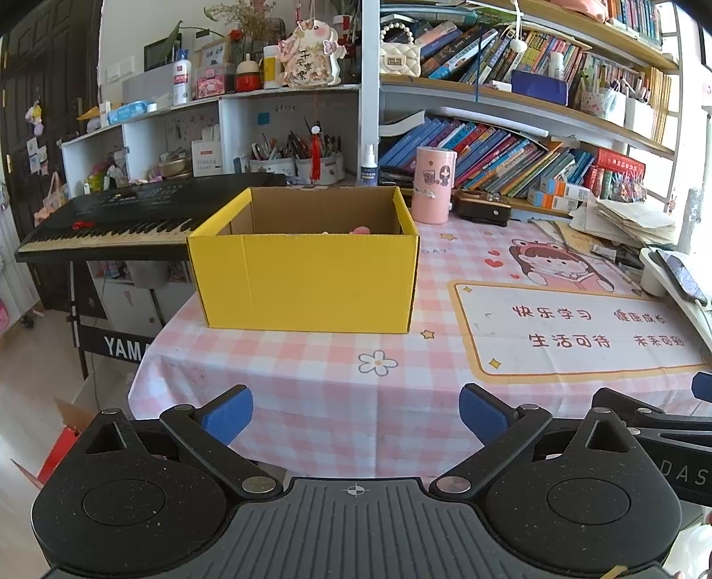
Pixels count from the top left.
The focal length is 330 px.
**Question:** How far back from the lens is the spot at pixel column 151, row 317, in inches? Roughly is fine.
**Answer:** 46 in

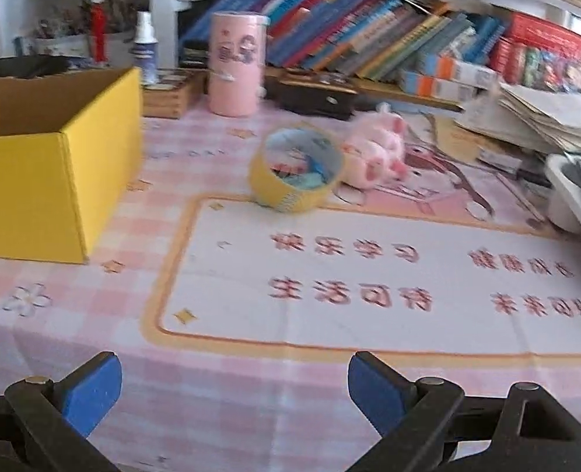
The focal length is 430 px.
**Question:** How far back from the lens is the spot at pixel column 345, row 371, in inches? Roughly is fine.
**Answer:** 11 in

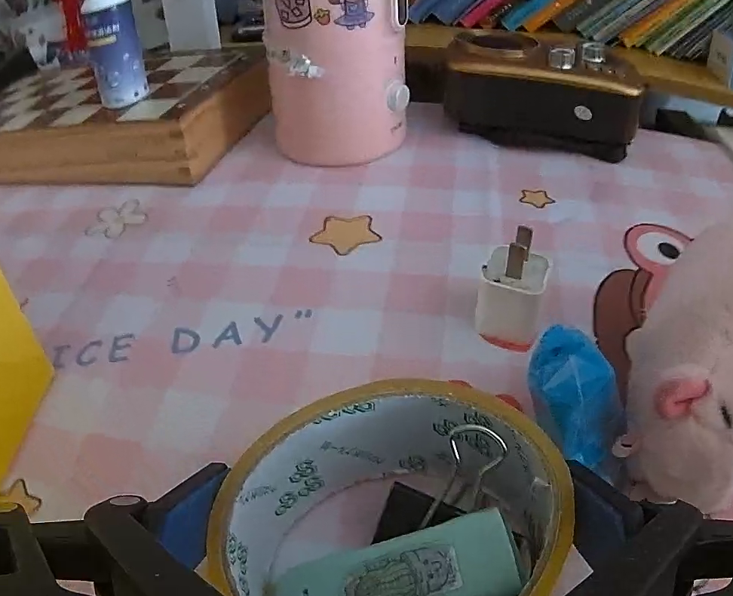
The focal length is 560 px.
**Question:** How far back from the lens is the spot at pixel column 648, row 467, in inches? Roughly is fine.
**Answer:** 6 in

